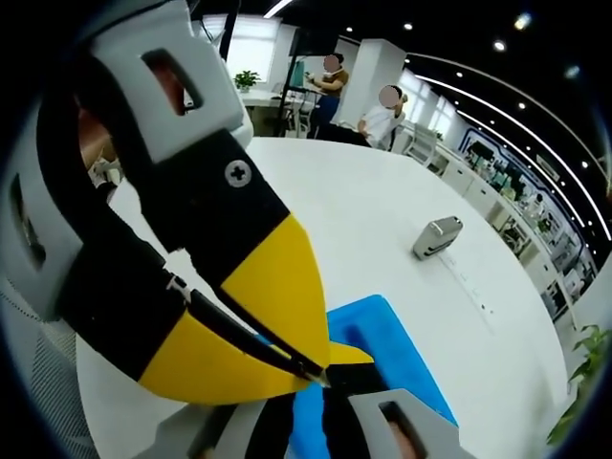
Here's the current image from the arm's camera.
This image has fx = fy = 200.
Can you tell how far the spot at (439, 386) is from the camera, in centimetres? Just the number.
15.4
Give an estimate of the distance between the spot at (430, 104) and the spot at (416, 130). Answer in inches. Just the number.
120.0
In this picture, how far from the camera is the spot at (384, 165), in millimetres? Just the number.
615
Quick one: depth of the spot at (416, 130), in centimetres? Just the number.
203.1
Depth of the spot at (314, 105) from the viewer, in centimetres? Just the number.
168.8
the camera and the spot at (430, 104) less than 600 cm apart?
Yes
